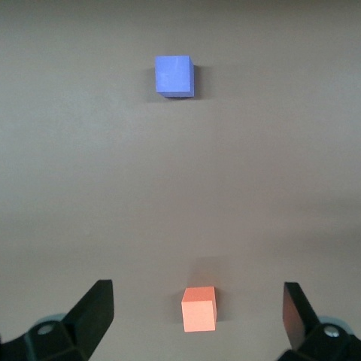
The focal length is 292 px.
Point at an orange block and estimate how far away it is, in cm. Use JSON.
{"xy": [199, 307], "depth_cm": 56.4}
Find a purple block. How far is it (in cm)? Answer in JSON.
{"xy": [175, 76], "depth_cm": 50.1}
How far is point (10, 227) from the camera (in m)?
0.609
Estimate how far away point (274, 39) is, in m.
0.545
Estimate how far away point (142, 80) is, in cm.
56.2
